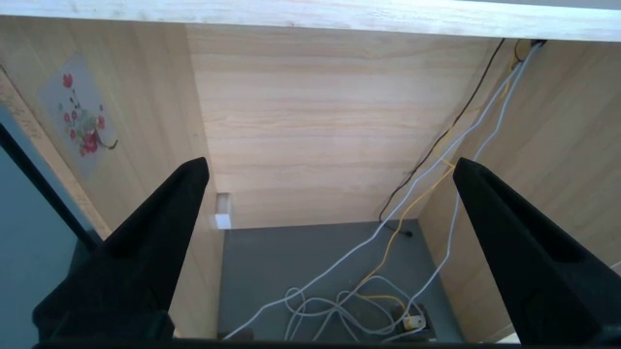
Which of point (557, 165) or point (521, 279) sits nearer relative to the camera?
point (521, 279)

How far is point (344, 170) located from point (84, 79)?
0.790 m

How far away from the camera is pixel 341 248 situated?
1.146 metres

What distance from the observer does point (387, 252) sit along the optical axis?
1.159 metres

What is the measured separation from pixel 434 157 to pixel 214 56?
2.236ft

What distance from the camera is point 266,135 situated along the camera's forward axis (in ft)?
2.806

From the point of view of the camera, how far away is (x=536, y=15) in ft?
0.576

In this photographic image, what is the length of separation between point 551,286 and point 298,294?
1.009 meters

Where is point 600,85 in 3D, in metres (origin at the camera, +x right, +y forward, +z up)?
(0.540, 0.621, 0.198)

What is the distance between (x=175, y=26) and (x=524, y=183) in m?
0.811

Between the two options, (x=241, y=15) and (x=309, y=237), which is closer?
(x=241, y=15)

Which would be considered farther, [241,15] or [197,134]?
[197,134]

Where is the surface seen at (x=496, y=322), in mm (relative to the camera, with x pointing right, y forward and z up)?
(505, 909, -353)

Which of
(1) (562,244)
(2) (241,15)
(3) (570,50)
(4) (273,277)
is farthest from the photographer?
(4) (273,277)

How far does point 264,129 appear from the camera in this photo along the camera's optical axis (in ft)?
2.758

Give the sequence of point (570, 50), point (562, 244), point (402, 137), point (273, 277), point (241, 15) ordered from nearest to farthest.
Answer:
point (562, 244) → point (241, 15) → point (570, 50) → point (402, 137) → point (273, 277)

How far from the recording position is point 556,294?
3.18 inches

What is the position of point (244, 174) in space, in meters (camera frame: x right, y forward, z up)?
(-0.184, 0.950, 0.043)

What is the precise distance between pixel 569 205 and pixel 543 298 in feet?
2.528

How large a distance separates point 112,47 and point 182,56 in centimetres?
30.9

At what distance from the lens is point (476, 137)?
3.003 ft

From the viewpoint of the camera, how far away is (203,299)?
0.766 meters

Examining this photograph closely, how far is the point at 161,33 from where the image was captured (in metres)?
0.482
